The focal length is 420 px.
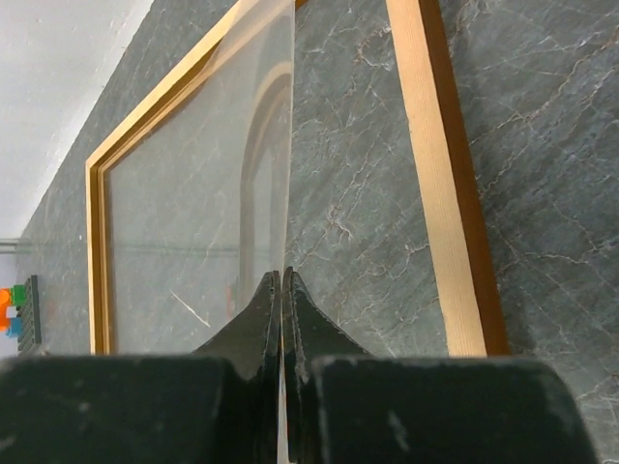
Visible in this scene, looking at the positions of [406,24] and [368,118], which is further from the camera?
[368,118]

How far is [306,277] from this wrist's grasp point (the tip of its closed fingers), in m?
0.097

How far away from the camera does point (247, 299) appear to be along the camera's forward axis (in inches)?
11.14

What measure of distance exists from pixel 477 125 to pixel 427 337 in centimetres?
9.4

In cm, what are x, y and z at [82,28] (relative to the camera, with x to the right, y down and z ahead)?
(-25.2, -22.6, 44.9)

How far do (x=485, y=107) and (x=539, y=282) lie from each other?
0.073 metres

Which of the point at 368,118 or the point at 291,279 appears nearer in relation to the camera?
the point at 291,279

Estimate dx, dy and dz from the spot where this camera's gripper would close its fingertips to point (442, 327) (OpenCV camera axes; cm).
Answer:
(6.7, 2.4, 3.6)

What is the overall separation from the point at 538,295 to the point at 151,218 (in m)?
0.337

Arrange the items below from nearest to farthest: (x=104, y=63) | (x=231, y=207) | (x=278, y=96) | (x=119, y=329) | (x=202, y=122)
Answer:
1. (x=278, y=96)
2. (x=231, y=207)
3. (x=202, y=122)
4. (x=119, y=329)
5. (x=104, y=63)

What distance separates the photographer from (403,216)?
201 millimetres

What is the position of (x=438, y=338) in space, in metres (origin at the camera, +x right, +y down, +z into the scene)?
(0.056, 0.047, 0.186)

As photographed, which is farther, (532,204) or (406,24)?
(406,24)

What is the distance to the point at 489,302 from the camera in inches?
6.51

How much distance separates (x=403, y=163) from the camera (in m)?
0.202

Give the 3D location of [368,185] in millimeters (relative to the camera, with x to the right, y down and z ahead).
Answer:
(30, -24, 217)

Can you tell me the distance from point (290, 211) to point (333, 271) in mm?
50

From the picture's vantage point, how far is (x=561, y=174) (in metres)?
0.156

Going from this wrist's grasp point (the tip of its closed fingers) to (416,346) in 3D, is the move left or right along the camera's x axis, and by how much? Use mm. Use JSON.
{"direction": "right", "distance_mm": 58}

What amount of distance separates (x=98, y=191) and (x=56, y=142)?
0.231 metres

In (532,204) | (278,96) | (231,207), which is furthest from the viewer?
(231,207)

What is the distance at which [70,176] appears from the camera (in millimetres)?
605

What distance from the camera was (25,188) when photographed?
0.745 meters

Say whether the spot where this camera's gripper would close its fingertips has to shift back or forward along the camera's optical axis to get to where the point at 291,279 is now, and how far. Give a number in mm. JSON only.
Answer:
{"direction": "back", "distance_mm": 19}

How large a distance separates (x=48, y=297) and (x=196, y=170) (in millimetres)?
494

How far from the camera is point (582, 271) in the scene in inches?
5.89

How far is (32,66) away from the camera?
1.595 feet
